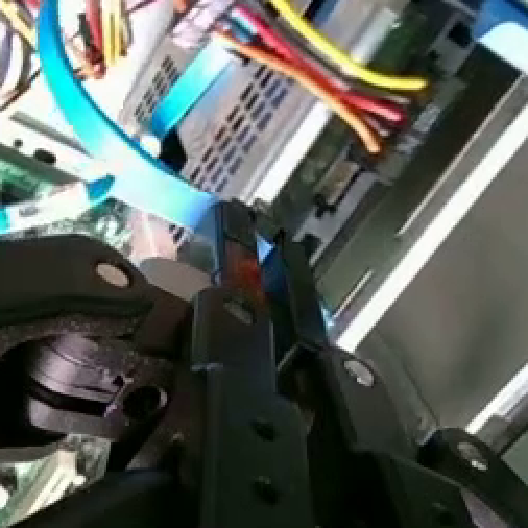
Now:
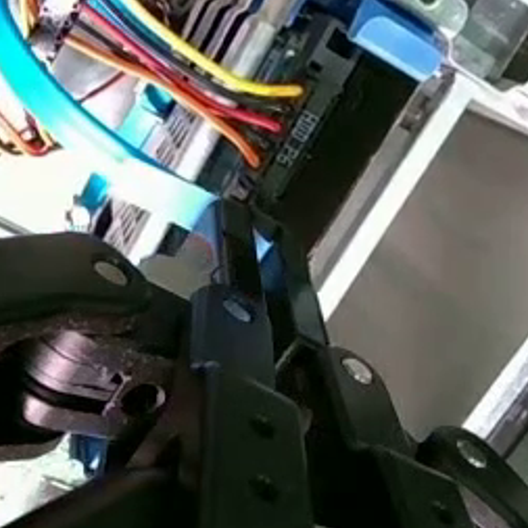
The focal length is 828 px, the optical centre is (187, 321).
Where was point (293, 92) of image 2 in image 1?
[416, 86]
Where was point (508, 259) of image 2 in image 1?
out of view
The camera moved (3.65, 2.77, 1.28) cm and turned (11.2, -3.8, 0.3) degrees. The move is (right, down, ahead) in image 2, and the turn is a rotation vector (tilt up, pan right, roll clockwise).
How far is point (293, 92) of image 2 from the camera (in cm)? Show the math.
Match in image 1: (416, 86)
Lens distortion: small
With the camera's turn undone = (416, 86) rotated by (-11.2, 3.8, -0.3) degrees = (466, 250)
Shift in x = 466 - 293 = 173 px
Pixels from centre = 466 - 187 = 279 px
Depth = (focal length × move right - pixels from centre × move ahead) / shift = (828 × 3.65 - 279 × 1.28) / 173 = (3022.2 - 357.12) / 173 = 2665.08 / 173 = 15.4 cm
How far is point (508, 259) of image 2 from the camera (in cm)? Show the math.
Match in image 1: out of view, so can't triangulate
Depth by eye ≈ 22.2 cm
